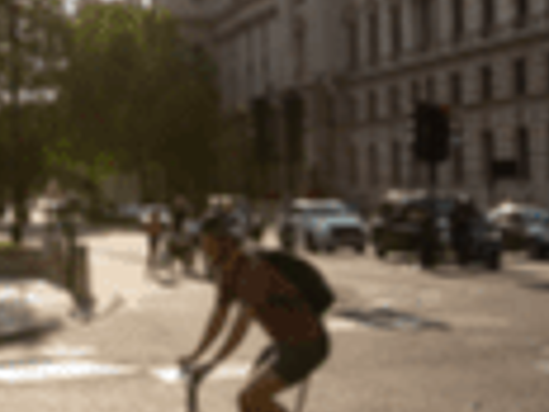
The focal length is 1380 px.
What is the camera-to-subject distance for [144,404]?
35.3ft

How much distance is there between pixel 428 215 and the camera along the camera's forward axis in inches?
1300

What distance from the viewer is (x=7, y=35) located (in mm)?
44905

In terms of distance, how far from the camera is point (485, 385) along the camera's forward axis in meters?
12.0

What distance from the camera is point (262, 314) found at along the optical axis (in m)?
6.73

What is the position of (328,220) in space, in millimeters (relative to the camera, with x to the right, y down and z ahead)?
(1650, 506, 46114)

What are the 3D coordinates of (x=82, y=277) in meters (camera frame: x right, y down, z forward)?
(-3.32, 1.22, 23.47)

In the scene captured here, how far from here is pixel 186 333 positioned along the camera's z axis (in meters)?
17.2

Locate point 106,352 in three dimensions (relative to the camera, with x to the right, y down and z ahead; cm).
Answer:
(-186, 161, 1495)

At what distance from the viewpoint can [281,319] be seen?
671 centimetres

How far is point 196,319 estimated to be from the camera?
1950cm

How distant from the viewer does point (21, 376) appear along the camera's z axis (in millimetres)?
12841
